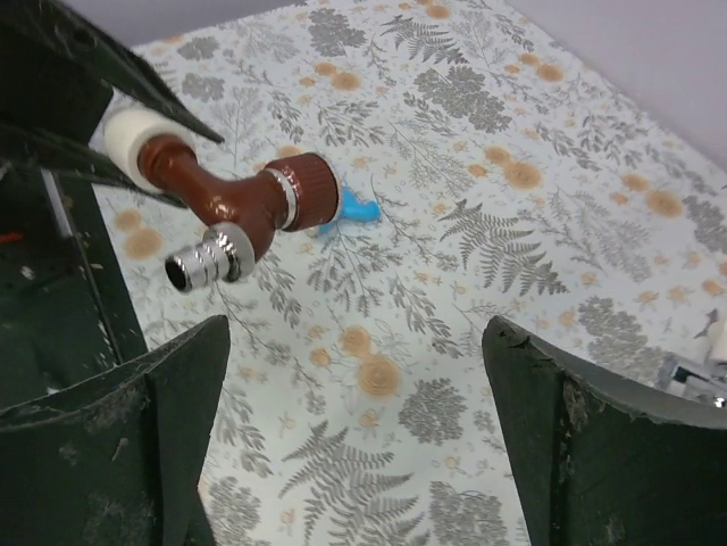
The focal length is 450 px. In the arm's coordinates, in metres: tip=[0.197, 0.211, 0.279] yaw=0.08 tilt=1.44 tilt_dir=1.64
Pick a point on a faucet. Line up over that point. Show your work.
Faucet: pixel (244, 205)
Spot straight below the gripper: (350, 461)
Gap right in the image: about -0.045 m
Gap up in the image: about 0.060 m
Image right, in the arm's axes = (cos(yaw), sin(yaw)) = (cos(0.08), sin(0.08)) = (0.997, 0.080)
Image up, in the arm's axes = (-sin(yaw), cos(yaw)) = (-0.080, 0.997)
Move = gap right * image right + gap up * image up = -0.045 * (0.997, 0.080) + 0.060 * (-0.080, 0.997) = (-0.050, 0.056) m
New position = tip + move = (0.197, 0.211) + (-0.050, 0.056) = (0.147, 0.267) m
Distance to move = sqrt((-0.050)^2 + 0.056^2) = 0.075 m
Lined up already (within 0.02 m)? 0.075 >= 0.02, so no
